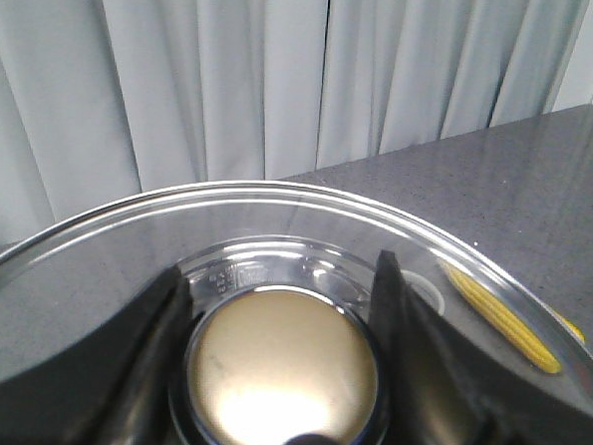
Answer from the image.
Operator: How far is the surface at (57,74) away from the surface at (310,147)?
Robot: 0.381m
Operator: The surface at (310,147) vs the surface at (195,278): how much deeper into the scene is the first?
Robot: 0.621m
Operator: Of the surface at (57,74) and the surface at (67,214), which one is farther from the camera?
Robot: the surface at (67,214)
Operator: How far away from the viewer does the surface at (309,23) sit?
Robot: 0.656m
Operator: Camera-to-surface at (135,52) range?
Robot: 0.566m
Operator: depth from camera for the surface at (312,142)
Robot: 0.783m
